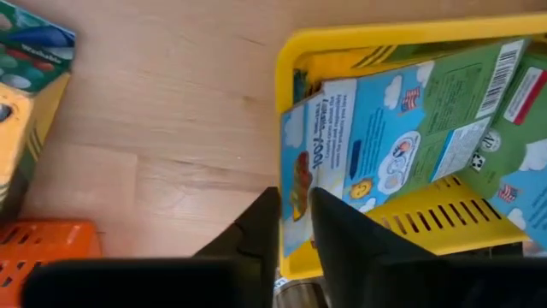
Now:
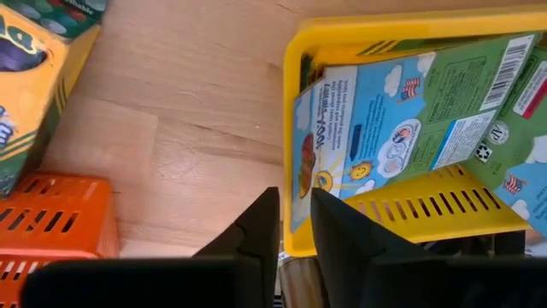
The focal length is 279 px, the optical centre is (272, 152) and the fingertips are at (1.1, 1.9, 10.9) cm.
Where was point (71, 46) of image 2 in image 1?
[36, 98]
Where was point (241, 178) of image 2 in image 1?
[229, 209]
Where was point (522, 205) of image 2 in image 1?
[518, 214]
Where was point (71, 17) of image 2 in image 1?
[37, 69]
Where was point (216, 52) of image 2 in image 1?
[189, 89]
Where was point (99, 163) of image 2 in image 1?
[82, 206]
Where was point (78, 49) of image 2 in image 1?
[45, 100]
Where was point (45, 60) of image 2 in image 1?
[11, 114]
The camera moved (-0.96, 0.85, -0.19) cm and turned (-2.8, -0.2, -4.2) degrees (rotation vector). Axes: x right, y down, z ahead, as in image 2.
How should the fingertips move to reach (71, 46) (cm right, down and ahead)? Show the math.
In image 1: (36, 98)
Lens distortion: small
With the camera's turn undone = (36, 98) rotated by (2.8, 0.2, 4.2) degrees = (40, 67)
Disparity in x = 40 - 71 = -31 px
Pixels from centre = 40 - 272 = -232 px
Depth = (focal length · move right - pixels from centre · move ahead) / disparity = (279 · (-0.96) - (-232) · (-0.19)) / (-31) = (-267.84 - 44.08) / (-31) = -311.92 / (-31) = 10.1 cm
Right of the camera = (x - centre x) · depth / focal length = (71 - 272) · 10.1 / 279 = -7.3 cm
Down from the camera = (y - centre y) · depth / focal length = (46 - 152) · 10.1 / 279 = -3.8 cm
From the fingertips = (right, down, depth) - fingertips = (-7.3, -3.8, 10.1) - (1.1, 1.9, 10.9) = (-8.4, -5.7, -0.8) cm
Between the fingers? no
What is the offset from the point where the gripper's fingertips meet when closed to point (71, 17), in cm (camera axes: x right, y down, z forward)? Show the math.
In image 1: (37, 69)
Lens distortion: small
With the camera's turn undone = (37, 69) rotated by (2.8, 0.2, 4.2) degrees = (42, 37)
Disparity in x = 42 - 71 = -29 px
Pixels from centre = 42 - 272 = -230 px
Depth = (focal length · move right - pixels from centre · move ahead) / disparity = (279 · (-0.96) - (-230) · (-0.19)) / (-29) = (-267.84 - 43.7) / (-29) = -311.54 / (-29) = 10.7 cm
Right of the camera = (x - centre x) · depth / focal length = (71 - 272) · 10.7 / 279 = -7.7 cm
Down from the camera = (y - centre y) · depth / focal length = (17 - 152) · 10.7 / 279 = -5.2 cm
From the fingertips = (right, down, depth) - fingertips = (-7.7, -5.2, 10.7) - (1.1, 1.9, 10.9) = (-8.8, -7.1, -0.2) cm
Between the fingers? no
